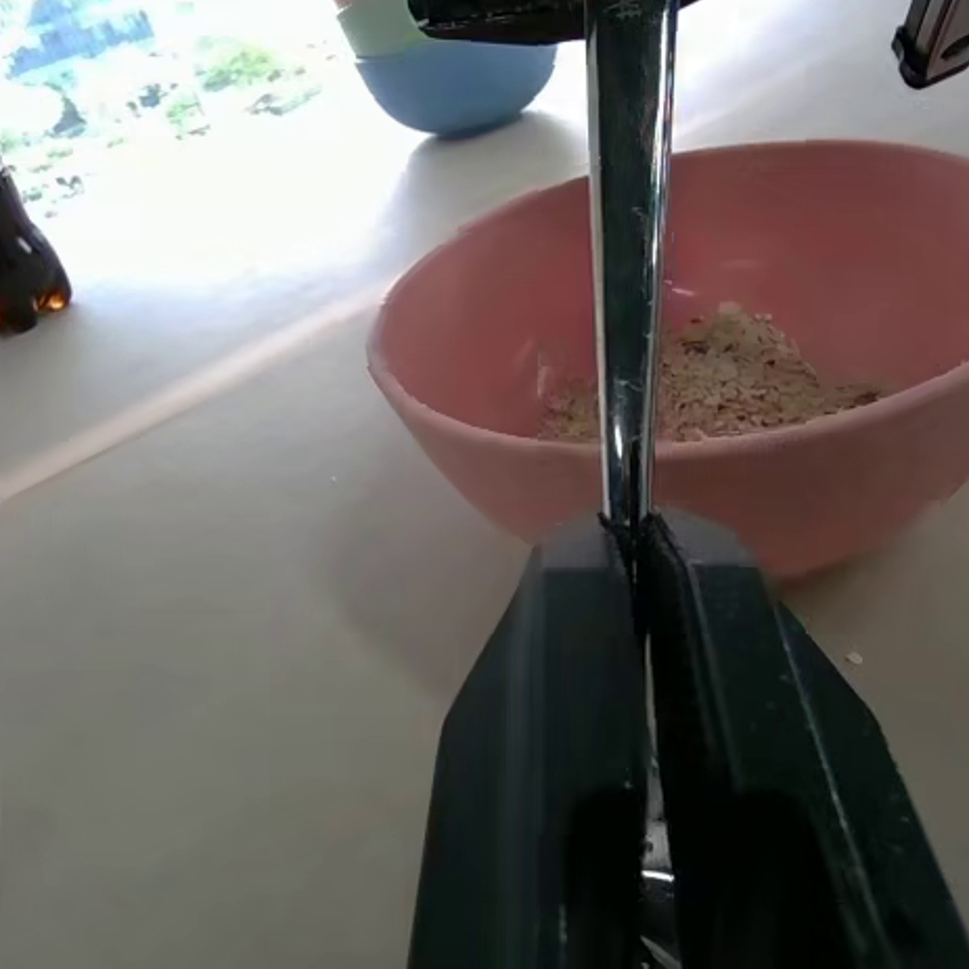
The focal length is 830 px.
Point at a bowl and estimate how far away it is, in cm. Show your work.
Pixel: (446, 88)
Edges: (365, 84), (537, 94)
Size in the image = sqrt((537 - 365)^2 + (94 - 84)^2) = 172 px
Real size ≈ 9.9 cm
Depth = focal length * real size / size in the image = 830 * 9.9 / 172 = 47.8 cm
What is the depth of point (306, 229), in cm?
41.1
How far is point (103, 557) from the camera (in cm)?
22.0
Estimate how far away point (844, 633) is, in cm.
14.5
